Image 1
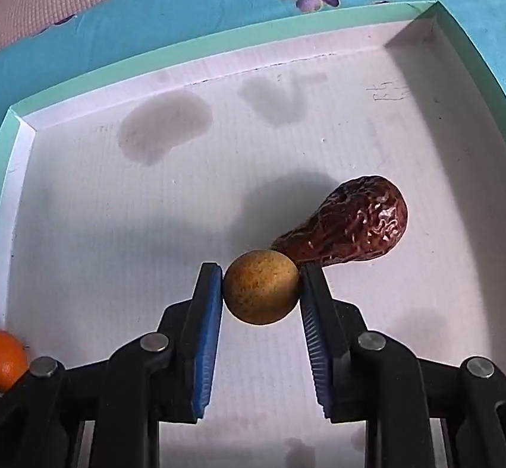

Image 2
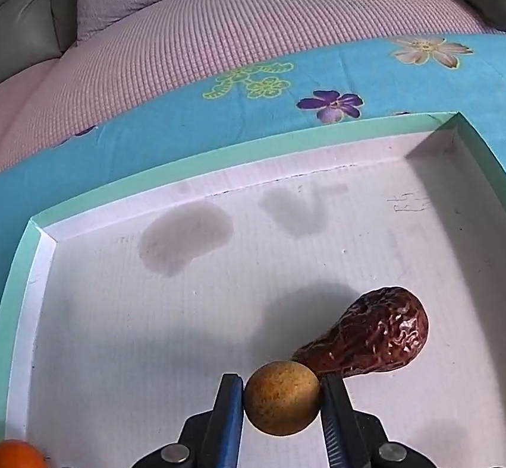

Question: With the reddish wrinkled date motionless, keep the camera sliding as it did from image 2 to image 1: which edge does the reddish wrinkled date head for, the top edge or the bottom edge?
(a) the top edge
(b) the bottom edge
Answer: a

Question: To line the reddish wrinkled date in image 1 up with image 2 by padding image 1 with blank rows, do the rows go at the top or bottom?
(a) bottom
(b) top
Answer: b

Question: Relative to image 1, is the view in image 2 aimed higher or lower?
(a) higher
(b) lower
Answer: a

